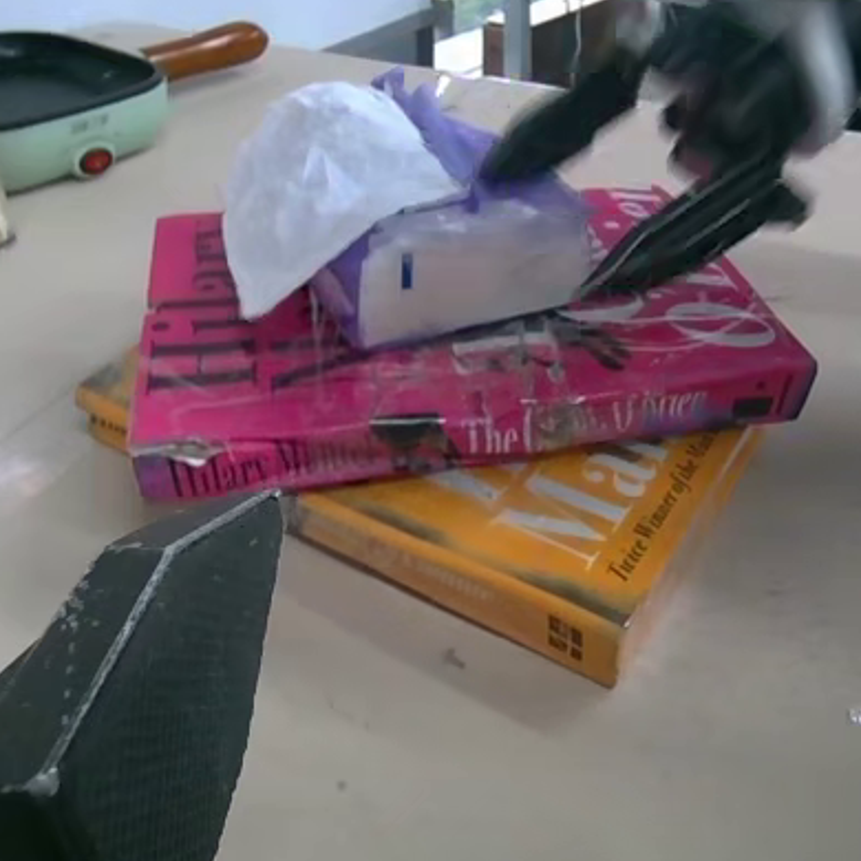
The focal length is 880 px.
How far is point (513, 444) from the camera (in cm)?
29.0
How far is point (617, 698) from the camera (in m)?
0.258
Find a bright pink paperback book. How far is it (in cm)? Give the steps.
Pixel: (241, 405)
Endpoints: (140, 356), (811, 356)
Size in the image = 811 − 140 = 671 px
Physical size ≈ 23.0 cm
Distance = focal length × physical size / size in the image = 880 × 23.0 / 671 = 30.2 cm
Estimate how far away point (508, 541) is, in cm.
26.9
